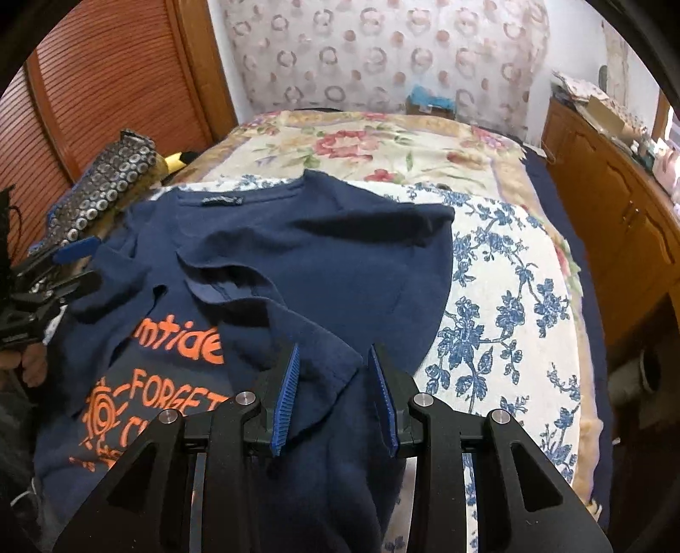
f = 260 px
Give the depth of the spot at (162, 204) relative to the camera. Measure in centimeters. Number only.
28.1
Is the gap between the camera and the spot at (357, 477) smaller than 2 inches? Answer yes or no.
No
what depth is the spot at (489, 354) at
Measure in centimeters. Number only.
14.5
